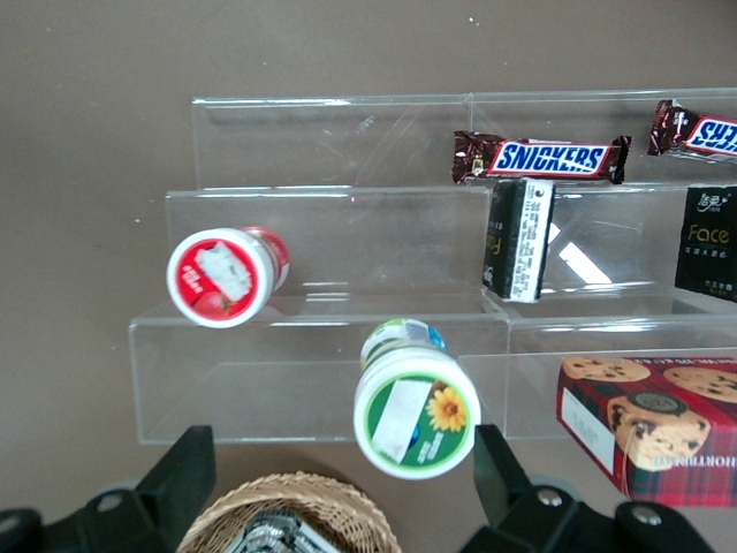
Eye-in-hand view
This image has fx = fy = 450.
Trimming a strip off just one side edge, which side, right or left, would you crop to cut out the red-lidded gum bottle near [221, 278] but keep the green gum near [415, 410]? left
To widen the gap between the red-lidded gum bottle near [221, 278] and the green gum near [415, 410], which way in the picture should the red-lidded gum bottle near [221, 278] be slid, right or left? left
